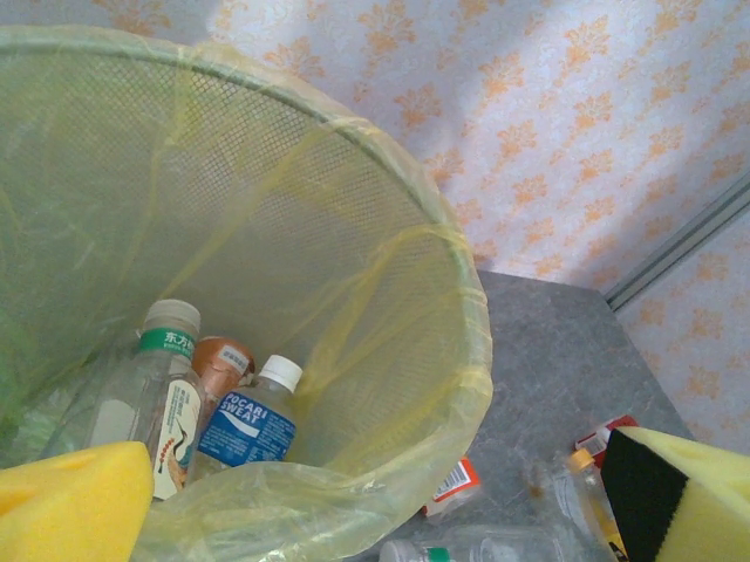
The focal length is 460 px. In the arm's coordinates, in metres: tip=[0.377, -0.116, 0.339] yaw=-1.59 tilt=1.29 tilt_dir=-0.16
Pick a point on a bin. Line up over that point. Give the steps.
Bin: pixel (191, 175)
Going straight down, the gripper lands at: (308, 518)
Offset right in the picture ≈ -0.080 m
Offset up in the picture ≈ 0.221 m
Picture right, in the arm's axes = (cos(yaw), sin(yaw)) = (cos(-1.59), sin(-1.59)) = (-0.019, -1.000)
Picture up, in the arm's axes = (-sin(yaw), cos(yaw)) = (1.000, -0.019)
Move = offset right * picture right + offset up * picture up = -0.080 * (-0.019, -1.000) + 0.221 * (1.000, -0.019) = (0.223, 0.076) m
Target = tip + move = (0.377, -0.116) + (0.223, 0.076) = (0.600, -0.040) m
Length of the move = sqrt(0.223^2 + 0.076^2) = 0.236 m
Already lined up (within 0.02 m)? 0.236 >= 0.02, so no
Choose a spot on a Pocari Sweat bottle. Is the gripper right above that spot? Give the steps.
Pocari Sweat bottle: pixel (251, 427)
Going straight down, the gripper lands at: (308, 518)
Offset right in the picture ≈ 0.010 m (as if seen from straight overhead; perspective puts the point's pixel left of the landing spot)
Offset up in the picture ≈ 0.119 m
Picture right, in the arm's axes = (cos(yaw), sin(yaw)) = (cos(-1.59), sin(-1.59)) = (-0.019, -1.000)
Picture up, in the arm's axes = (-sin(yaw), cos(yaw)) = (1.000, -0.019)
Move = offset right * picture right + offset up * picture up = 0.010 * (-0.019, -1.000) + 0.119 * (1.000, -0.019) = (0.119, -0.012) m
Target = tip + move = (0.377, -0.116) + (0.119, -0.012) = (0.496, -0.128) m
Length of the move = sqrt(0.119^2 + (-0.012)^2) = 0.120 m
Lined up (within 0.02 m)? 0.120 >= 0.02, so no
